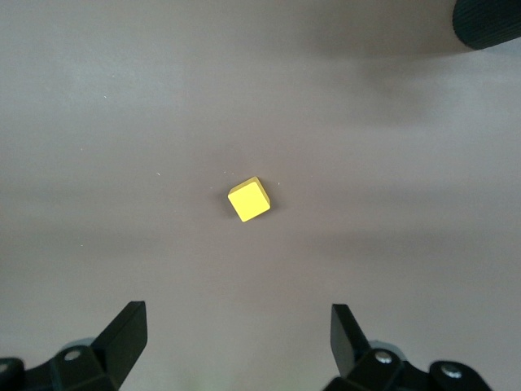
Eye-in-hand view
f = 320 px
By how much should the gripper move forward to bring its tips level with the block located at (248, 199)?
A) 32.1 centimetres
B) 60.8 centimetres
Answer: A) 32.1 centimetres
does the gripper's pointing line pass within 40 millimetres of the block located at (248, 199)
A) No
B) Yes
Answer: B) Yes
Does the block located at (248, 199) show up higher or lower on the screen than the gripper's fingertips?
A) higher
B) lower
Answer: A) higher
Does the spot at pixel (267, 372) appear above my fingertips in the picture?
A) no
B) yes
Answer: A) no
